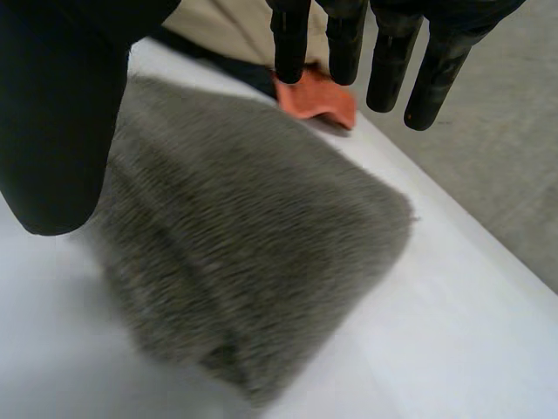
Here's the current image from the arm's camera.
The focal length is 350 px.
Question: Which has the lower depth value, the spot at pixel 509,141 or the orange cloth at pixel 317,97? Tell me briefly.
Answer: Looks like the orange cloth at pixel 317,97.

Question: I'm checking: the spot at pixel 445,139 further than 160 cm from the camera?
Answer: No.

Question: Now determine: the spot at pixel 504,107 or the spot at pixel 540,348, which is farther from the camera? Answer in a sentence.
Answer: I think the spot at pixel 504,107.

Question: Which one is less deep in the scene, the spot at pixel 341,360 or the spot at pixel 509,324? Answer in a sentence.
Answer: I'd say the spot at pixel 341,360.

